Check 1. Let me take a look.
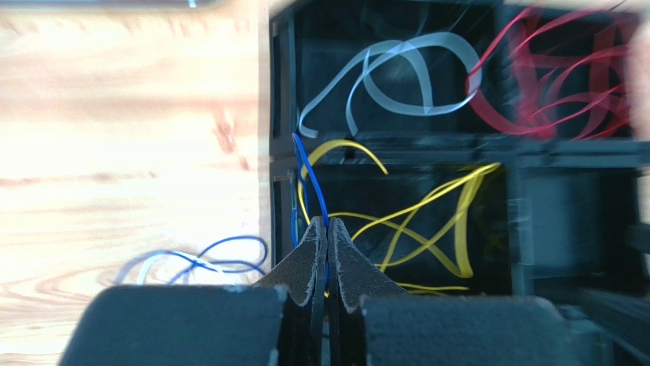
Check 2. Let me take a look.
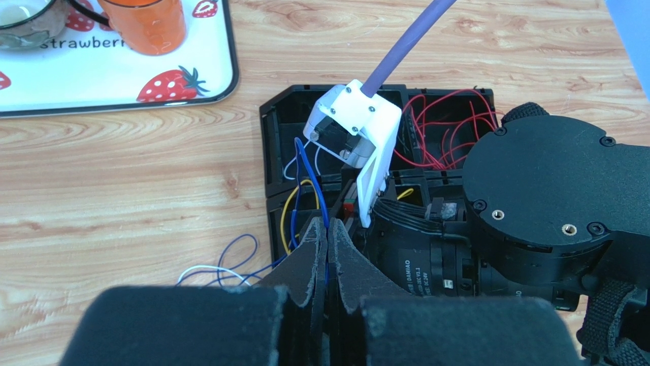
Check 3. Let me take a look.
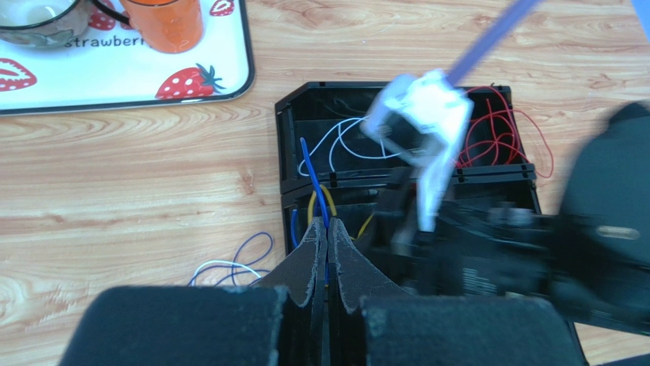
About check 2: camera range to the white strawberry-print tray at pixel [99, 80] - 408 mm
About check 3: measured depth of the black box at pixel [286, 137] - 403 mm
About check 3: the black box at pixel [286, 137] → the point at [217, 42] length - 183 mm
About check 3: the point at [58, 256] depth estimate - 353 mm
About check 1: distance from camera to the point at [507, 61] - 236 mm
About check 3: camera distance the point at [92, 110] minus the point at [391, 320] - 370 mm
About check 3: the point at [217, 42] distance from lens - 458 mm
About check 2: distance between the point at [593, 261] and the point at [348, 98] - 136 mm
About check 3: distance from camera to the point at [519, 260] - 172 mm
